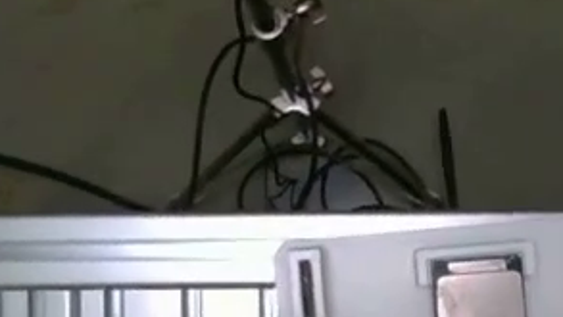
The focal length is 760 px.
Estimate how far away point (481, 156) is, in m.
1.25
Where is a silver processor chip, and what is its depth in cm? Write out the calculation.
Location: (481, 294)
Opposite edges: (437, 314), (525, 308)
Size in pixels = √((525 - 437)² + (314 - 308)²) = 88 px
Actual size ≈ 4.3 cm
Distance from the camera = focal length × actual size / size in pixels = 760 × 4.3 / 88 = 37.1 cm
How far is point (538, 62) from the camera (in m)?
1.26
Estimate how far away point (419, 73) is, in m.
1.26
